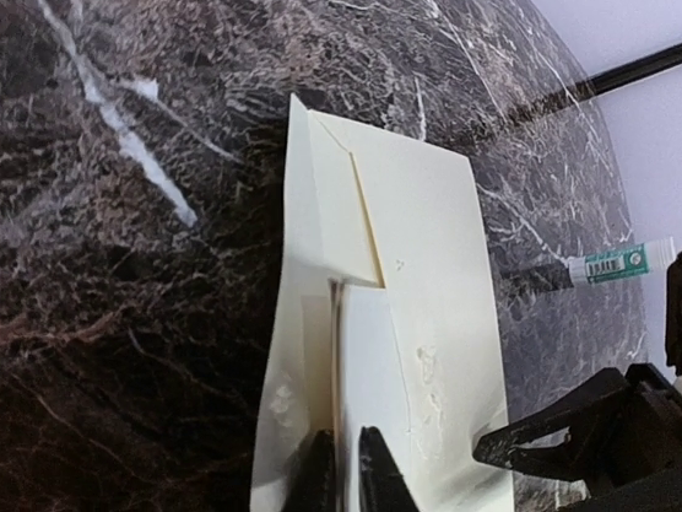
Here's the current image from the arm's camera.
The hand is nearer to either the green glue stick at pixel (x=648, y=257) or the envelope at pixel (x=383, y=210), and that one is the envelope.
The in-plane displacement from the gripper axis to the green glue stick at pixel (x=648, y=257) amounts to 0.226 m to the right and 0.040 m down.
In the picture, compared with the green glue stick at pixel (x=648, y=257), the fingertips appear lower.
